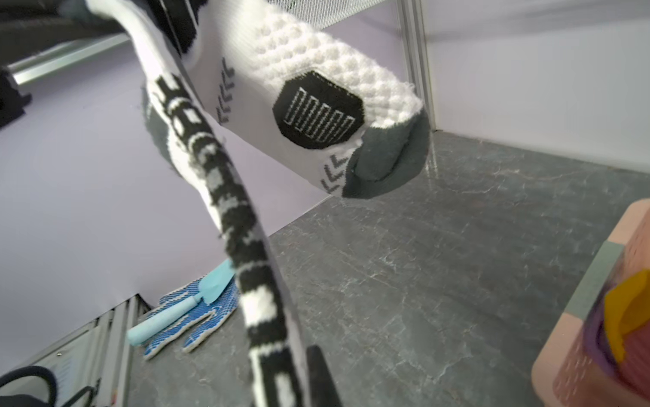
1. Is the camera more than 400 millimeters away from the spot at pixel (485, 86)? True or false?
True.
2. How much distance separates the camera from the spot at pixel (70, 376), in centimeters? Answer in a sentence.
Looking through the camera, the spot at pixel (70, 376) is about 41.7 centimeters away.
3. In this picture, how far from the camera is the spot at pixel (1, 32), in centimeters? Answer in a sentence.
The spot at pixel (1, 32) lies at roughly 7.9 centimeters from the camera.
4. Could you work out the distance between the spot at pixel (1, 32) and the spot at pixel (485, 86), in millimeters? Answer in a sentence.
The spot at pixel (1, 32) and the spot at pixel (485, 86) are 648 millimeters apart.
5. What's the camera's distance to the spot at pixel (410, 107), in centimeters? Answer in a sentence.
The spot at pixel (410, 107) has a depth from the camera of 12.5 centimeters.
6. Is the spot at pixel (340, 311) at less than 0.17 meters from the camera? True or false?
False.
